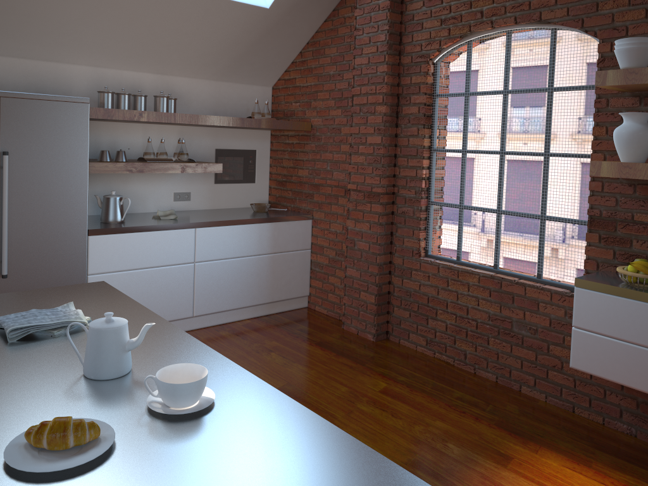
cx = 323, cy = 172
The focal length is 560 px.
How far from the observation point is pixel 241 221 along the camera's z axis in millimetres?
4627

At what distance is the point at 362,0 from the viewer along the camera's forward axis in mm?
4409

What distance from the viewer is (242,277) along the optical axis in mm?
4675

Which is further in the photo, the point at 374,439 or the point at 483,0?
the point at 483,0

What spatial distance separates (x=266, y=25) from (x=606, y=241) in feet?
10.2

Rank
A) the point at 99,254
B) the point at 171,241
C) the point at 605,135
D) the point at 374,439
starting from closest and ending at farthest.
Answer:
the point at 374,439 → the point at 605,135 → the point at 99,254 → the point at 171,241

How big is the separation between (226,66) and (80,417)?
13.6 feet

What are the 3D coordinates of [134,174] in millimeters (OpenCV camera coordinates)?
(-1618, 12, 4752)

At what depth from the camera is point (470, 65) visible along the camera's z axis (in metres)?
3.91

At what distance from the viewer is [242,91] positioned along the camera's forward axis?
5382mm

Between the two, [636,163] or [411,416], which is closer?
[636,163]

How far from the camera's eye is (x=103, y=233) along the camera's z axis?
12.8 ft

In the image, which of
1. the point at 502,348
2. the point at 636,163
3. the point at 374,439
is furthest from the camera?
the point at 502,348

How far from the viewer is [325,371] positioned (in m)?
3.72

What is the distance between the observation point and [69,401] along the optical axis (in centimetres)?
127

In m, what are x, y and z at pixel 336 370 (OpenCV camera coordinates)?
(0.09, 1.33, 3.74)

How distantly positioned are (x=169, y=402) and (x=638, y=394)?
9.05ft

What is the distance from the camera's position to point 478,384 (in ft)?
11.8

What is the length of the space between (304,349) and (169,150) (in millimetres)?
2110

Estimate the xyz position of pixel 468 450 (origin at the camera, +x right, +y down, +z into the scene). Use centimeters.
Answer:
(73, 140, 280)

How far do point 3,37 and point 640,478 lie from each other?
15.2 feet

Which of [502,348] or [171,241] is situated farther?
[171,241]

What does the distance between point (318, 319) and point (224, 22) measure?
2626mm
